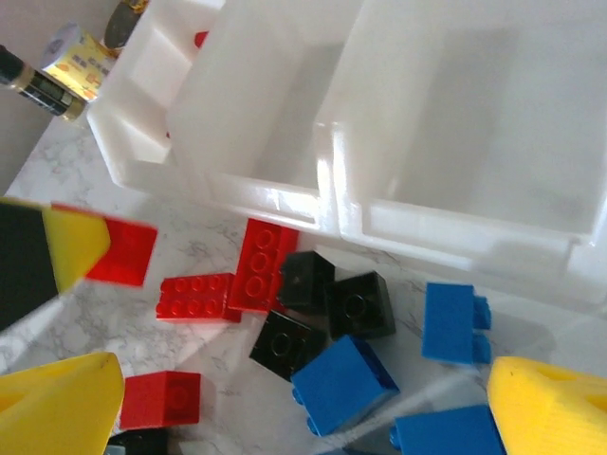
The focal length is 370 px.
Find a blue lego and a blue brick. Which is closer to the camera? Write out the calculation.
Blue lego: at (344, 384), depth ≈ 17.9 cm
Blue brick: at (465, 430), depth ≈ 15.0 cm
Compare the depths: 15.0 < 17.9
Closer: blue brick
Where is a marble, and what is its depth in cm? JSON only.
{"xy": [251, 416], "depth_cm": 22.9}
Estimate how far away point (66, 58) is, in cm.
45.0
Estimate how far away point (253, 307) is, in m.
0.23
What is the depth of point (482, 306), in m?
0.15
